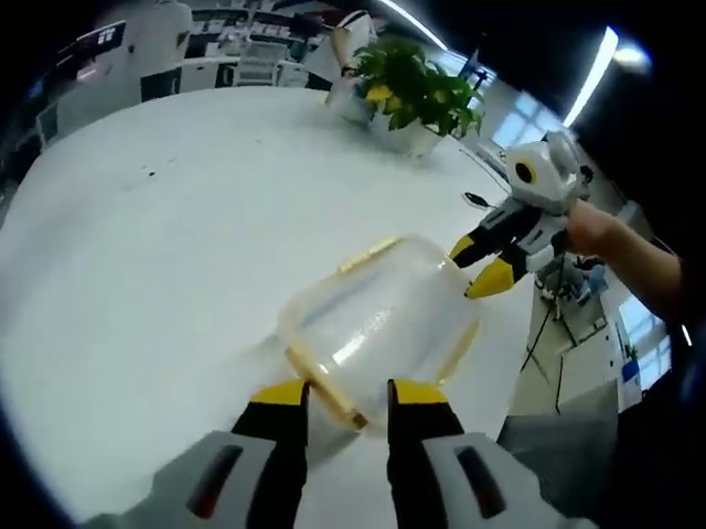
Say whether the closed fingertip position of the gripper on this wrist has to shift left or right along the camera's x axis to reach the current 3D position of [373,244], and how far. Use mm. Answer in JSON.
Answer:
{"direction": "right", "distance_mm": 34}

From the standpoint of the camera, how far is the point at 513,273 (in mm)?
162

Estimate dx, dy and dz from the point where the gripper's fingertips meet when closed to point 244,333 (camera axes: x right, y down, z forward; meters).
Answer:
(-0.087, 0.001, 0.056)

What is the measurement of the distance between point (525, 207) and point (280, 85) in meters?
2.945

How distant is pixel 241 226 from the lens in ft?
0.799

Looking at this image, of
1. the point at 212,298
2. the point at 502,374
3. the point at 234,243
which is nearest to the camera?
the point at 212,298

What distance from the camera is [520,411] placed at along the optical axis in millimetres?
1234

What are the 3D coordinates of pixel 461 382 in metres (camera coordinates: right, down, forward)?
(0.131, 0.128, 0.228)

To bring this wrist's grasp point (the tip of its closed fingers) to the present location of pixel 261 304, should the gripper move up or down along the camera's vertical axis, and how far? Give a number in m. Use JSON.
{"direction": "up", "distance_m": 0.022}

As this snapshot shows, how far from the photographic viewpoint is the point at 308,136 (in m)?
0.453

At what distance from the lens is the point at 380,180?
0.429 m

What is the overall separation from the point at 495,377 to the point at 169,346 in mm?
376

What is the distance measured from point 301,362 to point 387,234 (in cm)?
25.0

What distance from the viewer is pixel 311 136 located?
1.506ft

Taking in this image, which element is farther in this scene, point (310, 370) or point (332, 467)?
point (332, 467)

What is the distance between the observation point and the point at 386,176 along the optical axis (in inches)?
17.72

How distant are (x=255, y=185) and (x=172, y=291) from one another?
0.188 metres

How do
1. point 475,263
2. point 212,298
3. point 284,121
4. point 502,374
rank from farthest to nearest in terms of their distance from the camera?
point 284,121 → point 475,263 → point 502,374 → point 212,298

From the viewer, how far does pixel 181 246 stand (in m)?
0.200

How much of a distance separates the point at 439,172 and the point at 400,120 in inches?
9.14

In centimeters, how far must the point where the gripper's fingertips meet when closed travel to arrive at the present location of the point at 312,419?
7.9

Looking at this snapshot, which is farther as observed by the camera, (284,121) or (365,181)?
(284,121)

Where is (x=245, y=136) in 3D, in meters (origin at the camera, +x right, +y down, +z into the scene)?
(-0.207, -0.275, 0.372)

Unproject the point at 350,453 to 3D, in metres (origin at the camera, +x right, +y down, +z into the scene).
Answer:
(0.001, 0.148, 0.150)

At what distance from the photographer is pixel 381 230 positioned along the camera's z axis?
329 mm

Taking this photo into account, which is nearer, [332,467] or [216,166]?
[332,467]

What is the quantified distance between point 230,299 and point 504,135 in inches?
229.81
